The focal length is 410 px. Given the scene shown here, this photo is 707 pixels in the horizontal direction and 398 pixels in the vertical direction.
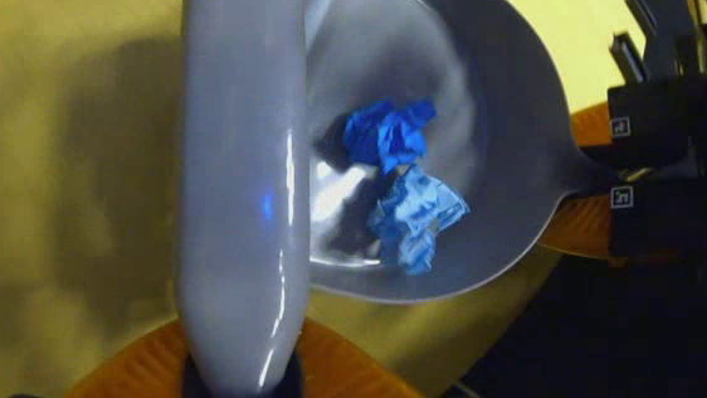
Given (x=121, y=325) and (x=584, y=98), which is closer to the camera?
(x=121, y=325)

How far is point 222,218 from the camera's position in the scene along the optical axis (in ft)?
0.333

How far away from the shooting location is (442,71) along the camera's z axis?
0.857ft

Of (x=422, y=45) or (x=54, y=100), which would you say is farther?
(x=422, y=45)

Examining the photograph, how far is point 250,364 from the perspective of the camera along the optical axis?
10.1 centimetres

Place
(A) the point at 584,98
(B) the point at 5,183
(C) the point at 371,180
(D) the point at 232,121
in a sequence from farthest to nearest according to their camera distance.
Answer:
(A) the point at 584,98 → (C) the point at 371,180 → (B) the point at 5,183 → (D) the point at 232,121

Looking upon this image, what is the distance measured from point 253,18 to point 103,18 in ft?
0.439

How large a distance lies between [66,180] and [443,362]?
0.967 feet

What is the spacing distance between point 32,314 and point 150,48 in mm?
184

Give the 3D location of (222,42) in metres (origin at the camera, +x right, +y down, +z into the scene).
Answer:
(-0.036, -0.051, 0.102)

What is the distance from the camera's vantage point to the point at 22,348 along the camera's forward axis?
158 mm

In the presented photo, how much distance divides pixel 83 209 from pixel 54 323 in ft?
0.257

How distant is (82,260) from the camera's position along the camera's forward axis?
17.3 cm

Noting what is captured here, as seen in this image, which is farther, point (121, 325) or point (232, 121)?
point (121, 325)

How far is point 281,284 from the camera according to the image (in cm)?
10.7

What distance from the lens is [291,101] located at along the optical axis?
0.368 feet

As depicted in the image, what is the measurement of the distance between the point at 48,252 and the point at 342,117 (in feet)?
0.609

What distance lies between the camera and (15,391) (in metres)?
0.153

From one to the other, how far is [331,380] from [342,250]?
0.131 metres

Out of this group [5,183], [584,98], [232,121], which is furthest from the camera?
[584,98]

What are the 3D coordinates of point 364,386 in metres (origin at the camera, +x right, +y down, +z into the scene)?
(0.007, 0.060, 0.104)

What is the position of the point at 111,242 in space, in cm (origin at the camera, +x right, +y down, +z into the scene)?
(-12.1, 3.0, 17.9)

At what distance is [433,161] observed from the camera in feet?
0.845
